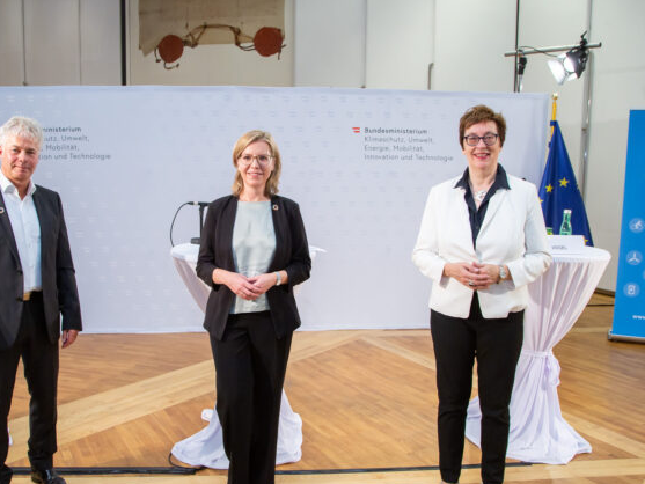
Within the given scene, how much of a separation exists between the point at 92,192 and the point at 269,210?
2638 mm

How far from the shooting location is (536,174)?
4889 millimetres

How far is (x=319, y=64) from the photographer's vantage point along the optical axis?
7869mm

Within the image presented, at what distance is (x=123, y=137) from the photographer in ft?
14.1

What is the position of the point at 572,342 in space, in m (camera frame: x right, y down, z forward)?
(2.10, 0.85, 5.01)

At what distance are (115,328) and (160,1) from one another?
17.5ft

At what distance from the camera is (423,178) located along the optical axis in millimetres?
4759

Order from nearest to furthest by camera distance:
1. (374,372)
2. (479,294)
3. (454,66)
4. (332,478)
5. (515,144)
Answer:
1. (479,294)
2. (332,478)
3. (374,372)
4. (515,144)
5. (454,66)

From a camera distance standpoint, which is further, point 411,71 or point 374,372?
point 411,71

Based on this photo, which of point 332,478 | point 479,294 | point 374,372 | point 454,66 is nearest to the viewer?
point 479,294

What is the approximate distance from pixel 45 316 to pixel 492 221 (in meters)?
1.70

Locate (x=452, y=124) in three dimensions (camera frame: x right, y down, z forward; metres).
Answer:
(1.04, -0.95, 4.75)

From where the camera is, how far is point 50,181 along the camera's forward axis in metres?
4.23

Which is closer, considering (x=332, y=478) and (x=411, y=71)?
(x=332, y=478)

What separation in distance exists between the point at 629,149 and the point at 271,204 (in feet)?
12.8

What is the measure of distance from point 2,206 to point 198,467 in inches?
57.2

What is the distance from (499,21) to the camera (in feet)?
24.0

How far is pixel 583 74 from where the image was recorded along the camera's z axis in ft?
22.4

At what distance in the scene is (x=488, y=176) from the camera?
220 centimetres

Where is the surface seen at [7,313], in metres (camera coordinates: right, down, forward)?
(-1.14, 0.26, 1.97)

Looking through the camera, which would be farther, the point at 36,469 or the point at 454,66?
the point at 454,66

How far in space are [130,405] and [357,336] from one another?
211 cm

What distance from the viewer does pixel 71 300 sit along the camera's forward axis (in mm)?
2249
